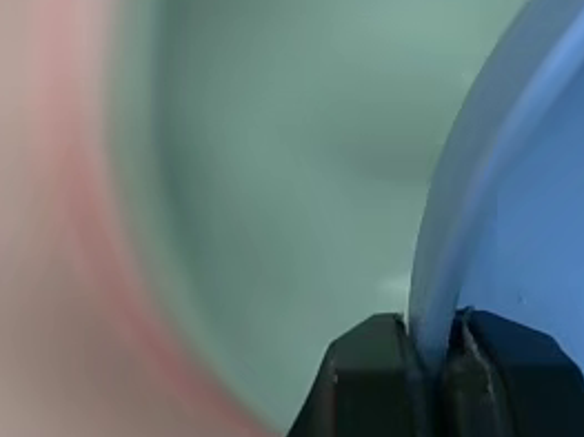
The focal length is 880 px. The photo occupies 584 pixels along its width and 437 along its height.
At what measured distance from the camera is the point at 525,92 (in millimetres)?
75

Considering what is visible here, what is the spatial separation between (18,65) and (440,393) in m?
0.136

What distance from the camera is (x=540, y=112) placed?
0.244 ft

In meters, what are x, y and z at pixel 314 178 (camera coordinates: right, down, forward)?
(0.005, -0.009, 0.206)

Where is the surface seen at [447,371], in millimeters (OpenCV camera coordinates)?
(14, 14, 79)

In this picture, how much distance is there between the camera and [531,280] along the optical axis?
0.119 metres

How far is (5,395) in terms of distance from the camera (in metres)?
0.181

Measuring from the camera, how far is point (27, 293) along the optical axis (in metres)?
0.184

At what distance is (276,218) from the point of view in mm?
200

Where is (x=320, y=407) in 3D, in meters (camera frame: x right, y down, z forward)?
(0.002, 0.016, 0.073)

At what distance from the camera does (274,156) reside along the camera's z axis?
20.0cm

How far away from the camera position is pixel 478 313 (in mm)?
87

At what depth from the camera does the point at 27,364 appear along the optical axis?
18.3 centimetres
